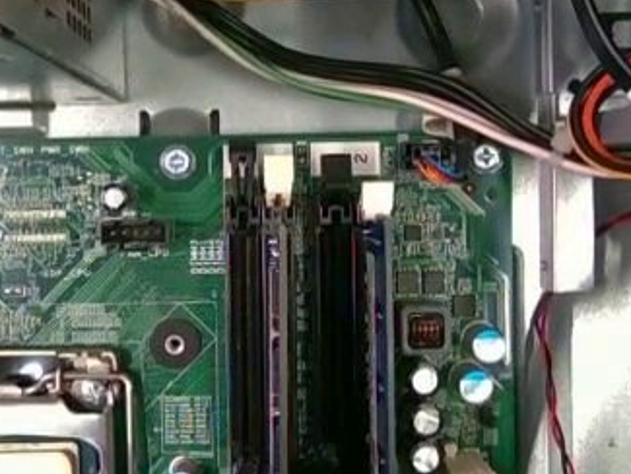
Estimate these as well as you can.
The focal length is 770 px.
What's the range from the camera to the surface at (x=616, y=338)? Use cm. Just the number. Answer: 20.8
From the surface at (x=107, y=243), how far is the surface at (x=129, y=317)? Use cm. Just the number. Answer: 1.9
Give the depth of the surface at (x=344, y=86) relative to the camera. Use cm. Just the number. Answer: 17.9
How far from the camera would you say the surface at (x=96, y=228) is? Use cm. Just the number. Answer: 17.9
